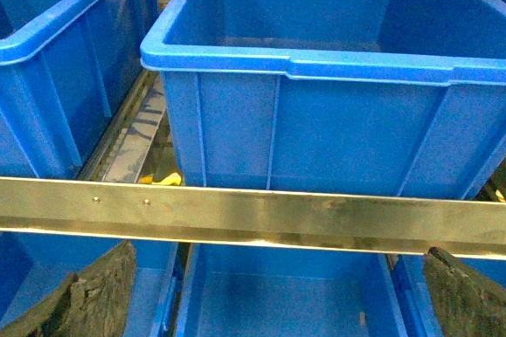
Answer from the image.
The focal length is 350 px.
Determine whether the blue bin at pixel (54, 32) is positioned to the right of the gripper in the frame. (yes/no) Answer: no
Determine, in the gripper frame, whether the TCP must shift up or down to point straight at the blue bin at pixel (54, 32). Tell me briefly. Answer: Shift up.
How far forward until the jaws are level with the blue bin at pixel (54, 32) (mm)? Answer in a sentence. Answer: The remaining forward travel before the fingers are even with the blue bin at pixel (54, 32) is 268mm.
